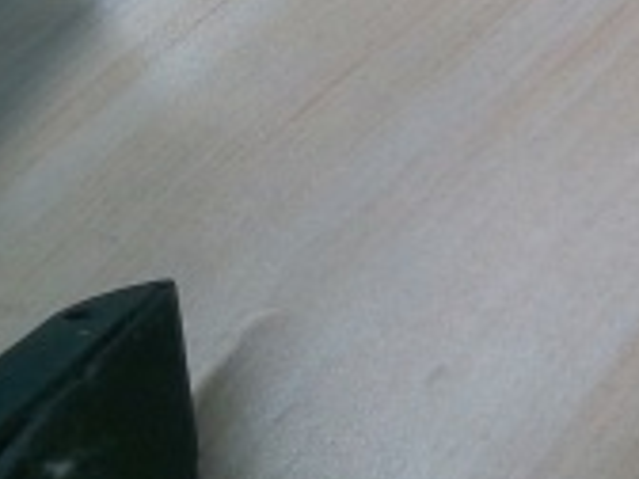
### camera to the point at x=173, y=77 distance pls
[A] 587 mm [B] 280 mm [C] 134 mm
C

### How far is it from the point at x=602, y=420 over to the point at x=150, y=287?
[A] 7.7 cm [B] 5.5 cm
B

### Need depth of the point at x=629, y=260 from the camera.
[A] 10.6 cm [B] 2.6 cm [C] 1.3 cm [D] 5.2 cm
A

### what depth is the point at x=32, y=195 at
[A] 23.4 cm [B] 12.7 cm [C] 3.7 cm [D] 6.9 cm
B

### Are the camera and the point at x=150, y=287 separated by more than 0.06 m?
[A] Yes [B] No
A

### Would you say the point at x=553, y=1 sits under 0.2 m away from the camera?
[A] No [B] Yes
B

